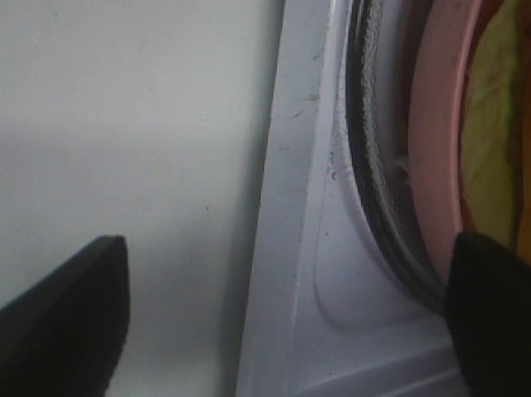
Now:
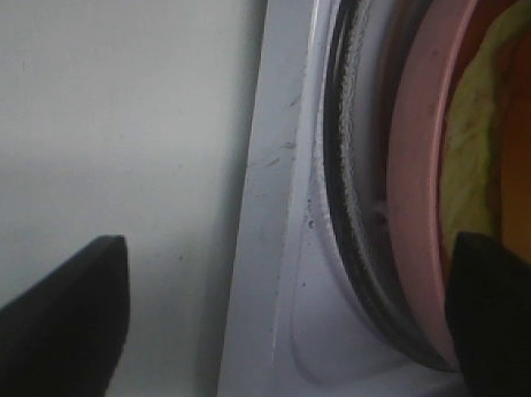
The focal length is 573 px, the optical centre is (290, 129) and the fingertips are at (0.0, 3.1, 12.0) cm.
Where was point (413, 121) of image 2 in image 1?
[435, 73]
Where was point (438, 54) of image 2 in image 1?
[461, 6]
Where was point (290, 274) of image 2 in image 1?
[313, 224]
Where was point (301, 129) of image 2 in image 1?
[324, 82]
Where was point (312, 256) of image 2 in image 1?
[334, 207]
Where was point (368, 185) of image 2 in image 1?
[390, 138]
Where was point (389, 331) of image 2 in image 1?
[409, 281]
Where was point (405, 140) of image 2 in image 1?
[427, 92]
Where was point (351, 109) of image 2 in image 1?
[373, 63]
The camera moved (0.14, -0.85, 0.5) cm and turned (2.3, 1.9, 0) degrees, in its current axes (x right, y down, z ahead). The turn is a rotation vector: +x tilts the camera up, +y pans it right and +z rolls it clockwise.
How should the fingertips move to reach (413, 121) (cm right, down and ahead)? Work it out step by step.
In image 1: (435, 73)
Lens distortion: small
Corrected for the turn = (435, 73) rotated by (-2.3, -1.9, 0) degrees = (415, 96)
Disparity in y = 96 - 121 = -25 px
Pixels from centre = 96 - 129 = -33 px
Depth = (focal length × move down - pixels from centre × move ahead) / disparity = (573 × (-0.85) - (-33) × 0.5) / (-25) = (-487.05 - (-16.5)) / (-25) = -470.55 / (-25) = 18.8 cm
Right of the camera = (x - centre x) × depth / focal length = (413 - 290) × 18.8 / 573 = 4.0 cm
Down from the camera = (y - centre y) × depth / focal length = (121 - 129) × 18.8 / 573 = -0.3 cm
From the fingertips = (right, down, depth) - fingertips = (4.0, -0.3, 18.8) - (0.0, 3.1, 12.0) = (4.0, -3.4, 6.8) cm
Would the fingertips close on that exact spot? no
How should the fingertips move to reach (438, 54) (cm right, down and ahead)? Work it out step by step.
In image 1: (461, 6)
Lens distortion: small
Corrected for the turn = (461, 6) rotated by (-2.3, -1.9, 0) degrees = (439, 31)
Disparity in y = 31 - 54 = -23 px
Pixels from centre = 31 - 129 = -98 px
Depth = (focal length × move down - pixels from centre × move ahead) / disparity = (573 × (-0.85) - (-98) × 0.5) / (-23) = (-487.05 - (-49)) / (-23) = -438.05 / (-23) = 19.0 cm
Right of the camera = (x - centre x) × depth / focal length = (438 - 290) × 19.0 / 573 = 4.9 cm
Down from the camera = (y - centre y) × depth / focal length = (54 - 129) × 19.0 / 573 = -2.5 cm
From the fingertips = (right, down, depth) - fingertips = (4.9, -2.5, 19.0) - (0.0, 3.1, 12.0) = (4.9, -5.6, 7.0) cm
Would the fingertips close on that exact spot? no
